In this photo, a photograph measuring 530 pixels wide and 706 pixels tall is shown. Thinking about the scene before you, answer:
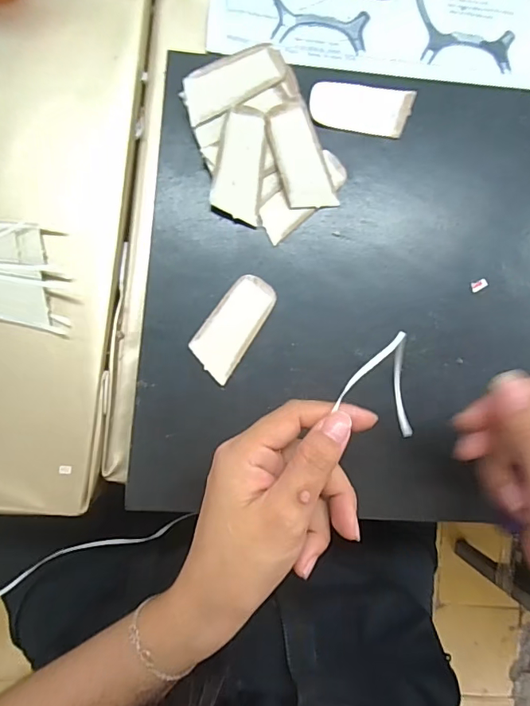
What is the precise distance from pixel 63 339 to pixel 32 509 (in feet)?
0.372

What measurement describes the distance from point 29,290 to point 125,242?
0.071 m

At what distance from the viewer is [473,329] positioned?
32.5cm

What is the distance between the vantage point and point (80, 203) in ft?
1.069

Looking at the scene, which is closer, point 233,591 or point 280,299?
point 233,591

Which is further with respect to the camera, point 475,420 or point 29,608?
point 29,608

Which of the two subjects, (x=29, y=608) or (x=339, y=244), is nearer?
(x=339, y=244)

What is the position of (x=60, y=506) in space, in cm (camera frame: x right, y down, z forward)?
(-13.4, 10.0, 30.7)

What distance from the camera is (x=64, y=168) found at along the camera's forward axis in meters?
0.327

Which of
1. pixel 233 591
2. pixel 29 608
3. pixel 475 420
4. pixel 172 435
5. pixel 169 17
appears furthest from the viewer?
pixel 29 608

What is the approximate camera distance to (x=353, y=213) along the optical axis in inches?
12.61

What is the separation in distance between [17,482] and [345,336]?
237 mm

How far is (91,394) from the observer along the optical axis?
0.316 m

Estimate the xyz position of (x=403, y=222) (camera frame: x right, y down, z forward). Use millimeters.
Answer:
(94, -89, 321)

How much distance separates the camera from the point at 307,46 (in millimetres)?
343

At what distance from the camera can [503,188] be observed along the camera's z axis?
0.327m

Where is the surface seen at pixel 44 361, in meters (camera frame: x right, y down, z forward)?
(-0.147, 0.006, 0.313)

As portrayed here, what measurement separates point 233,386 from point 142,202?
150 mm

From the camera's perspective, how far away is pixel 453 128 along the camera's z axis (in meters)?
0.328

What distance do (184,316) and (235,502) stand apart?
0.133m

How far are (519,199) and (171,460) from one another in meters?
0.295

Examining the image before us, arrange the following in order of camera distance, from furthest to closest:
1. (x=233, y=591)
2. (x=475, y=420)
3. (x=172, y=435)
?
(x=172, y=435)
(x=475, y=420)
(x=233, y=591)

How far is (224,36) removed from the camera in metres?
0.331
